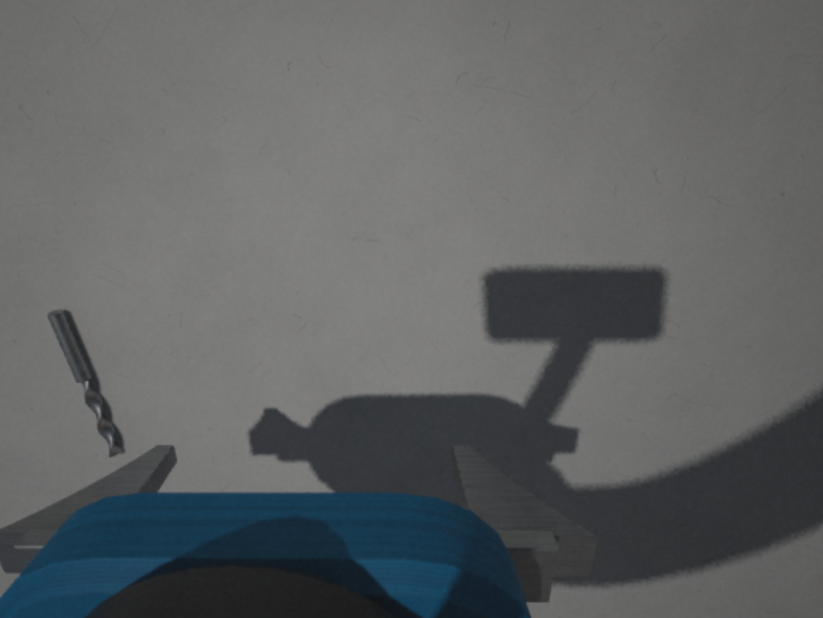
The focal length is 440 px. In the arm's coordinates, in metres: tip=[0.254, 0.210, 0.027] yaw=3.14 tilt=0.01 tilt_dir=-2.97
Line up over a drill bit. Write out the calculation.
Drill bit: at (82, 376)
Where the gripper would land: (328, 374)
Offset right in the picture ≈ -0.113 m
Offset up in the picture ≈ 0.004 m
Picture right, in the arm's axes = (cos(yaw), sin(yaw)) = (cos(3.14), sin(3.14)) = (-1.000, 0.002)
Picture up, in the arm's axes = (-sin(yaw), cos(yaw)) = (-0.002, -1.000)
Move = offset right * picture right + offset up * picture up = -0.113 * (-1.000, 0.002) + 0.004 * (-0.002, -1.000) = (0.113, -0.004) m
Goal = tip + move = (0.254, 0.210) + (0.113, -0.004) = (0.367, 0.206) m
Distance to move = sqrt(0.113^2 + (-0.004)^2) = 0.113 m
Lined up before the move (within 0.02 m)? 0.113 >= 0.02, so no
